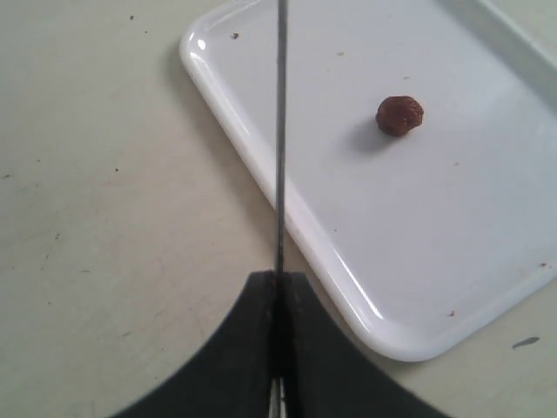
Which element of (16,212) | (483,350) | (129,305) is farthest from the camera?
(16,212)

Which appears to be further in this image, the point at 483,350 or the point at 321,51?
the point at 321,51

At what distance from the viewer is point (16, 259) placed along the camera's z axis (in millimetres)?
257

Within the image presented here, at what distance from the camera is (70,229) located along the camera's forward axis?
0.857 ft

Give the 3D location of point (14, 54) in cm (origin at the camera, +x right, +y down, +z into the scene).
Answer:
(-19.6, -10.1, 32.3)

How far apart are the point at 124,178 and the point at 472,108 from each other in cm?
22.1

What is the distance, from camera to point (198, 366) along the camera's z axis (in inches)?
2.85

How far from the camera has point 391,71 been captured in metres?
0.28

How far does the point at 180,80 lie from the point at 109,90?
0.05 meters

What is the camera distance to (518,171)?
0.815 feet

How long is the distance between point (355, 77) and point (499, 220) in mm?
124

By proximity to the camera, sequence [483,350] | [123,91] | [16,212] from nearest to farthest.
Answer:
1. [483,350]
2. [16,212]
3. [123,91]

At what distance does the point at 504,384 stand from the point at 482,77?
179 millimetres

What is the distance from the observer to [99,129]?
0.29 meters

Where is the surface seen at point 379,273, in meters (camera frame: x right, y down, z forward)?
(0.055, 0.046, 0.232)

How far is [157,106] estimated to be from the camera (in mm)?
292

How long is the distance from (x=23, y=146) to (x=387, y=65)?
0.25 metres

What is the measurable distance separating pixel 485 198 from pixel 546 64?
101 millimetres

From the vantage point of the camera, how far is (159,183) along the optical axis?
0.27 m

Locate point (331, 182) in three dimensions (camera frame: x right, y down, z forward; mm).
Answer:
(33, -4, 256)

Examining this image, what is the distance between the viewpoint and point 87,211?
26.5 centimetres

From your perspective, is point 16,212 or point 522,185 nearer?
point 522,185

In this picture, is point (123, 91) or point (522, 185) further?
point (123, 91)
